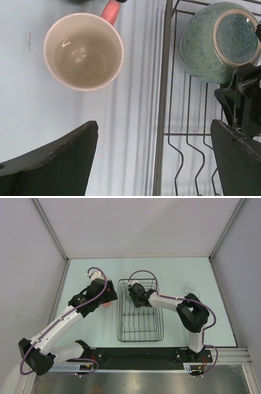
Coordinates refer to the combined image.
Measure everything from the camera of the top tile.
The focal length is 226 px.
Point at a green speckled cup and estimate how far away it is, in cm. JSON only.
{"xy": [206, 45], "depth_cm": 26.8}
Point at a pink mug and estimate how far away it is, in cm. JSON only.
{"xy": [83, 53], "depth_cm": 32.2}
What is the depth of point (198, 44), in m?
0.274
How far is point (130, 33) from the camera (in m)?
0.346
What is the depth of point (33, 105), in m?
0.310
